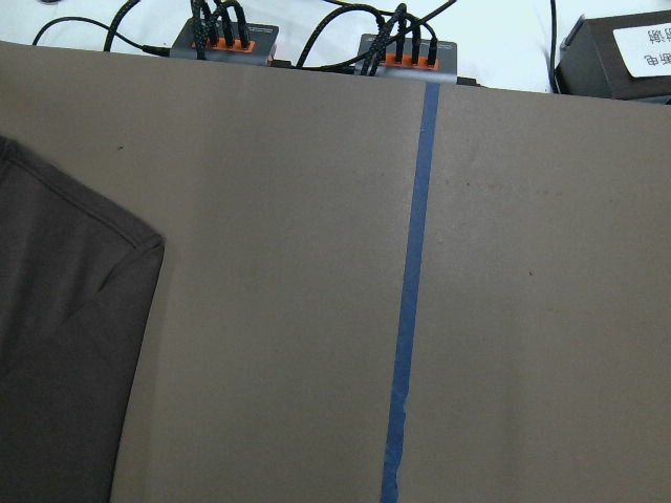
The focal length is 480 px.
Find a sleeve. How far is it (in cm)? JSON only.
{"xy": [64, 393], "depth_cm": 29.8}
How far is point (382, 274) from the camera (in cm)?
31.7
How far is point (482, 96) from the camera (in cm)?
35.5
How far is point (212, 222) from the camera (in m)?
0.331
